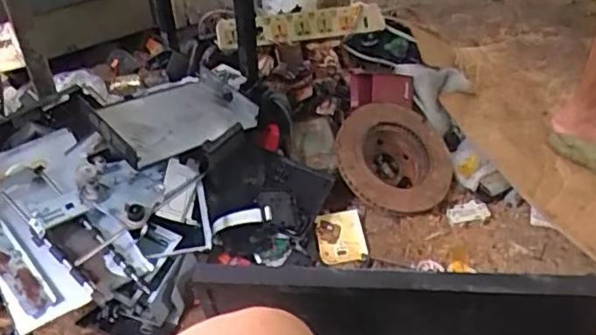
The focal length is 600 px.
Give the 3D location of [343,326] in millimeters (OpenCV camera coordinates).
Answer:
(54, 187, 703)

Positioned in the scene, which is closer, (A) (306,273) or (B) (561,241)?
(A) (306,273)

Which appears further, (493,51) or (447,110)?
(493,51)

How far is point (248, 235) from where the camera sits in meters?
1.125

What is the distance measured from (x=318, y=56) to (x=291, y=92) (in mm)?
168

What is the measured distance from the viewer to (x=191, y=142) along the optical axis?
1.106m

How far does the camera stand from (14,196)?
3.368ft

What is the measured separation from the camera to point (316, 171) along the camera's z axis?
3.994 ft

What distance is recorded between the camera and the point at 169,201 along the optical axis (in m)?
1.085

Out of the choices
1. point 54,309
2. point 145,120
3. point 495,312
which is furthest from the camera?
point 145,120

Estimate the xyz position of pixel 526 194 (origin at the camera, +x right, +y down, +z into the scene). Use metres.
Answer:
(0.453, 0.053, 1.186)

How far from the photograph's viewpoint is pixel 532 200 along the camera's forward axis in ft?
3.831

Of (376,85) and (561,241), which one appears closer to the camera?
(561,241)

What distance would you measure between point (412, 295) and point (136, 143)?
23.87 inches

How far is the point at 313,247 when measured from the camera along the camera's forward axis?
1.147 m

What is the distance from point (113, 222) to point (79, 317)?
0.174m

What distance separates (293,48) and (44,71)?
1.989 ft

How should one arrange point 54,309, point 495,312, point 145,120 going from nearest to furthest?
point 495,312 < point 54,309 < point 145,120

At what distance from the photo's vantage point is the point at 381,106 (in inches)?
48.69

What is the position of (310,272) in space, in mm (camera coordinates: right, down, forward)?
(14, 115, 651)

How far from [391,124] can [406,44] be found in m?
0.306

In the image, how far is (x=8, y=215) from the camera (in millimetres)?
1011

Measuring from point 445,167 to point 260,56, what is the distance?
54.6 centimetres
